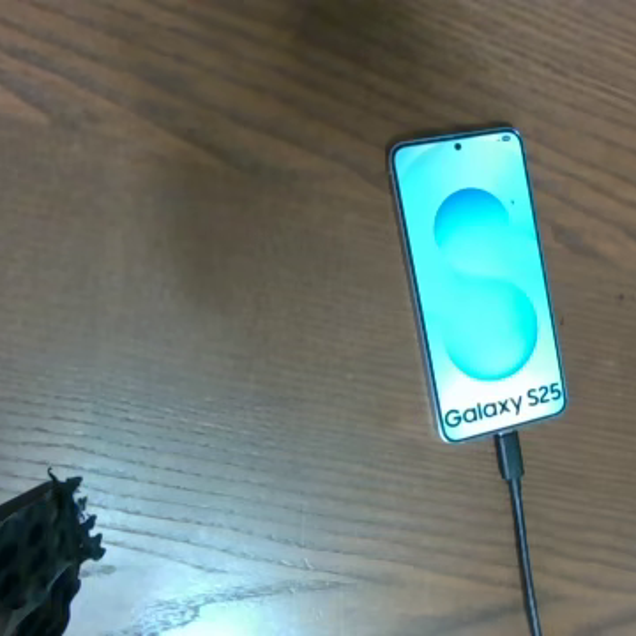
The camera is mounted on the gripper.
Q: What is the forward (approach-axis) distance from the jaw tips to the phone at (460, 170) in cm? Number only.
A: 20.6
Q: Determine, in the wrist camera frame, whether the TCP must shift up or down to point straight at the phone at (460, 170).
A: up
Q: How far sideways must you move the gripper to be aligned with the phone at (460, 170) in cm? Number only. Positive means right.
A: 4.7
